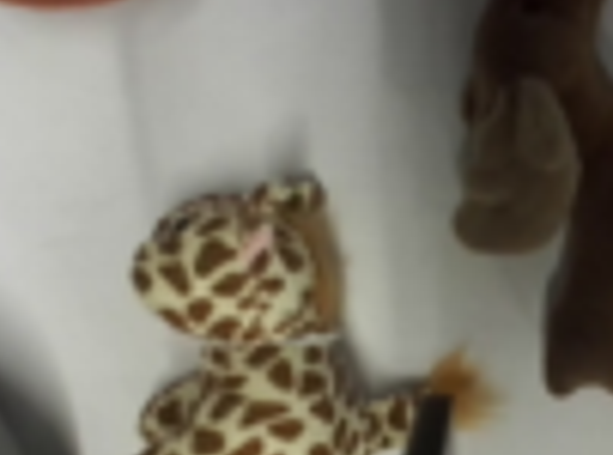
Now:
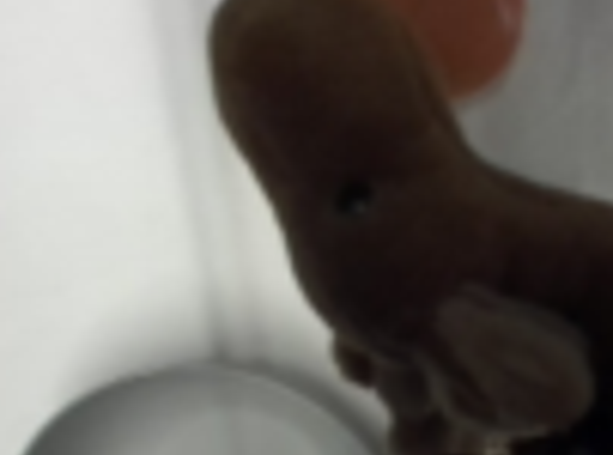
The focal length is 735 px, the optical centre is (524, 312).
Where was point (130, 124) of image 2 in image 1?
out of view
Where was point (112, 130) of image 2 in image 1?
out of view
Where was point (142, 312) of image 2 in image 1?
out of view
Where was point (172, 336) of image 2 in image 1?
out of view
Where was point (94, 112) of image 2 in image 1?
out of view
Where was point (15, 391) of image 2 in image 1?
out of view
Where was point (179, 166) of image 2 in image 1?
out of view
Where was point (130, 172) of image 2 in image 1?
out of view
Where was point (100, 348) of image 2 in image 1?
out of view
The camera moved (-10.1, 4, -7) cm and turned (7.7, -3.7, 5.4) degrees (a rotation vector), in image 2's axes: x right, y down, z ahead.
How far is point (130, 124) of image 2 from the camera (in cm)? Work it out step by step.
Match in image 1: out of view, so can't triangulate
Depth ≈ 34.6 cm
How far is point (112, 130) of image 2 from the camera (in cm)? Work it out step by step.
Match in image 1: out of view, so can't triangulate
Depth ≈ 34.6 cm
